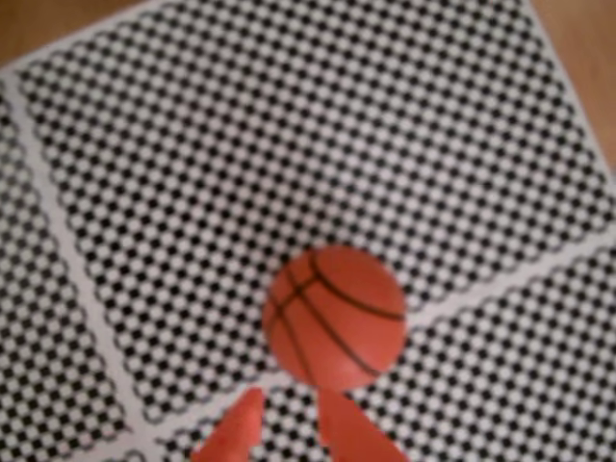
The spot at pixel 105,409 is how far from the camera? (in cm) That's 18 cm.
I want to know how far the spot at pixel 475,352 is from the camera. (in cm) About 19 cm from the camera.
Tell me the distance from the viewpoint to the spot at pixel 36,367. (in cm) 18 cm.
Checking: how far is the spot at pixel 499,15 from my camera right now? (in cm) Approximately 20 cm.
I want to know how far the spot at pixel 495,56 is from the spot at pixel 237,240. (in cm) Around 19 cm, point to point.
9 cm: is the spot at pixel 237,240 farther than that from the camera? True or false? true
